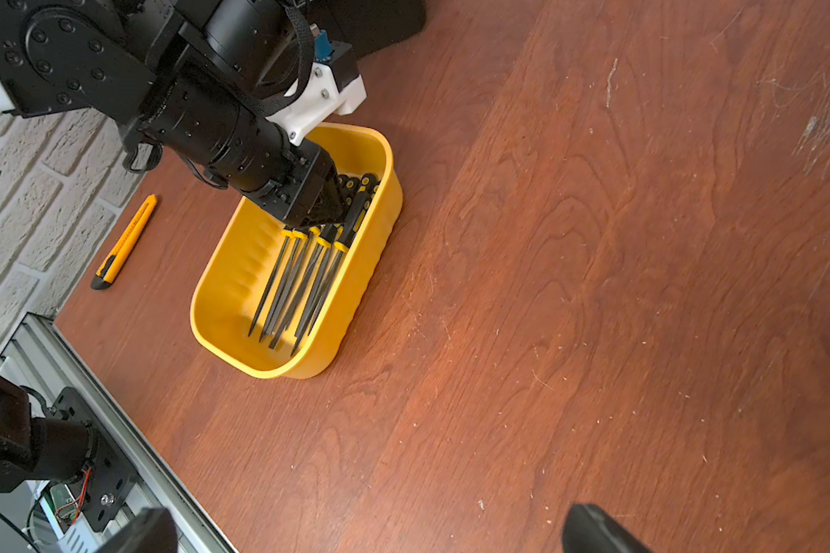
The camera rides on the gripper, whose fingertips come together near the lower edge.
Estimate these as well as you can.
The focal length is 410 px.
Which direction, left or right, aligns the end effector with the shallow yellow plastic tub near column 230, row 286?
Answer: Left.
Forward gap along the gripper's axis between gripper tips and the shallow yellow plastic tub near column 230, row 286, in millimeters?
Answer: Approx. 350 mm.
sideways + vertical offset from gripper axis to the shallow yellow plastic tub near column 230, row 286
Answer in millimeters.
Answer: 160 mm left and 103 mm down.
